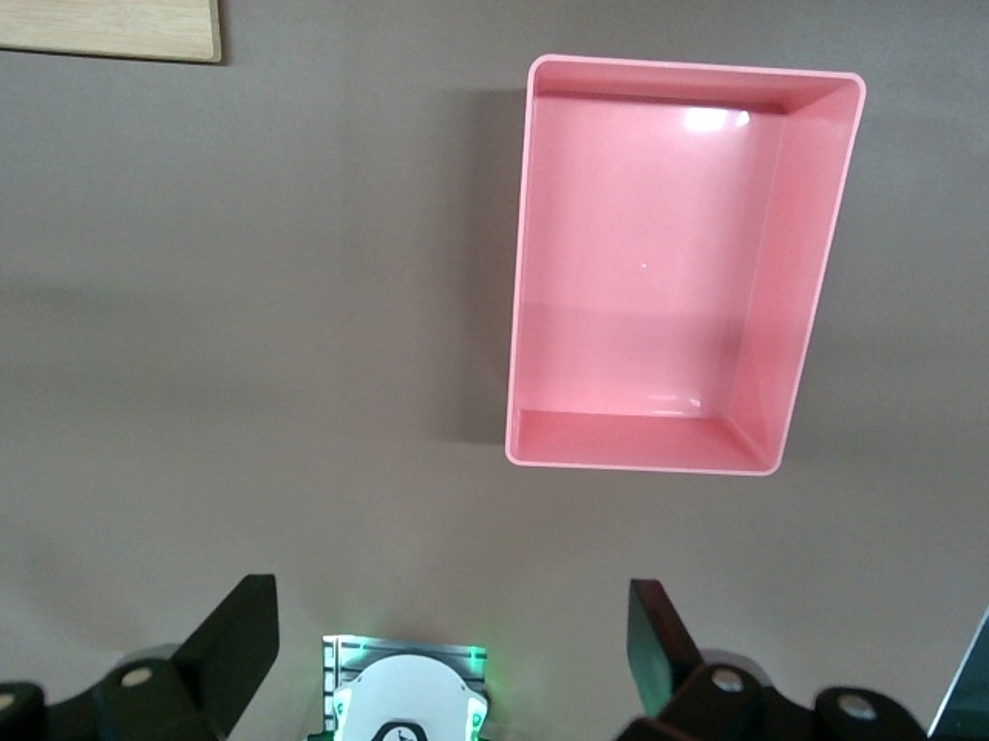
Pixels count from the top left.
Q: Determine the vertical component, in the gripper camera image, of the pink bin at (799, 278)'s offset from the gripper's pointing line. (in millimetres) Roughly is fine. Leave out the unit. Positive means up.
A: 99
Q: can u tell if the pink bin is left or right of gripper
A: right
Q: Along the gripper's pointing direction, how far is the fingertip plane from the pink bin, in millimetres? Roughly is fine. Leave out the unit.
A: 331
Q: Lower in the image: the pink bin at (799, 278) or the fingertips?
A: the fingertips
